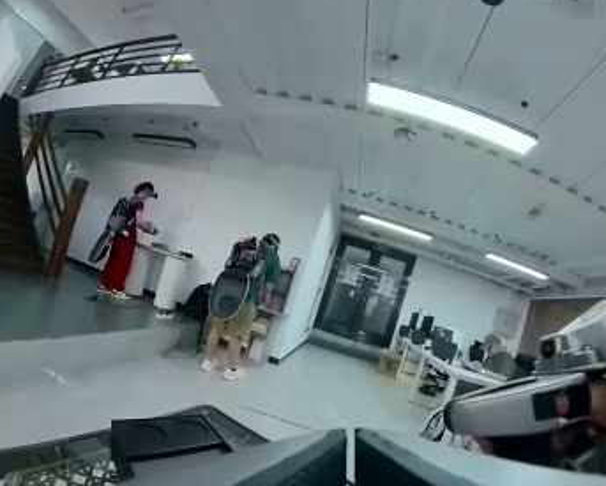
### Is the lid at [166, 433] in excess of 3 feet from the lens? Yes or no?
no

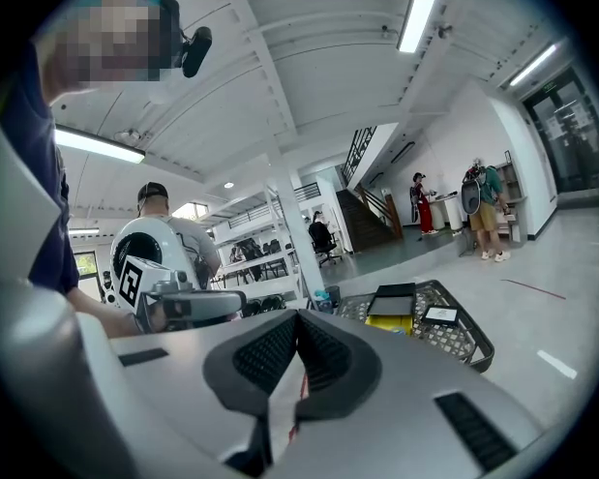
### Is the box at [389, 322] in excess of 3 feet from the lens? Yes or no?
no

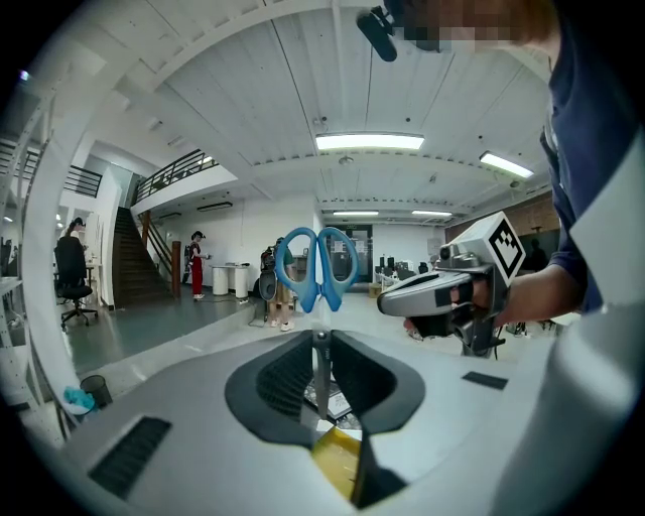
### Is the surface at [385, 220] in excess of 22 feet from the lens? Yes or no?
no

